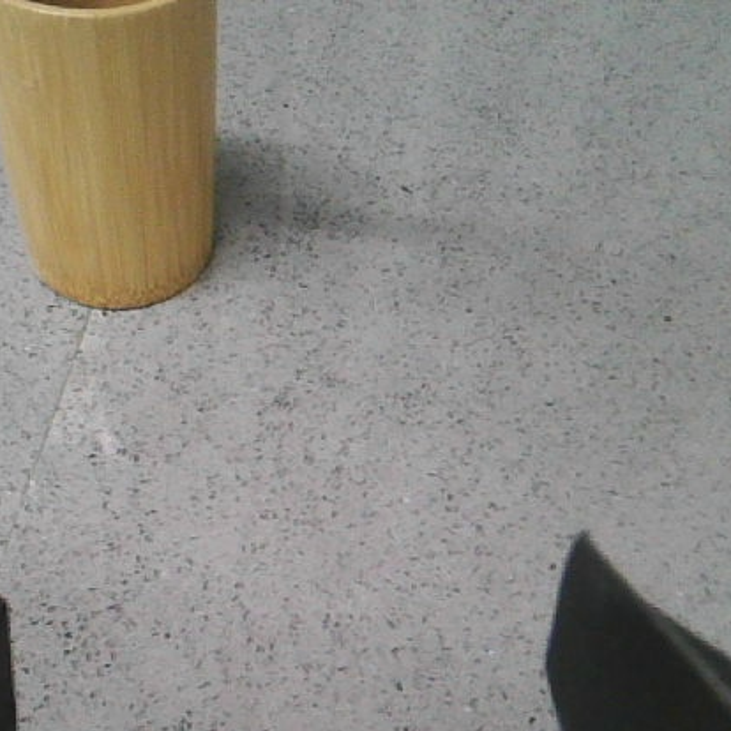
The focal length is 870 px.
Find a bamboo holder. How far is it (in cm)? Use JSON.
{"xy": [97, 83], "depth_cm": 26.7}
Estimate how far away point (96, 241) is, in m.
0.32
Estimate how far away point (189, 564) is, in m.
0.30
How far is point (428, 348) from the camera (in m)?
0.35
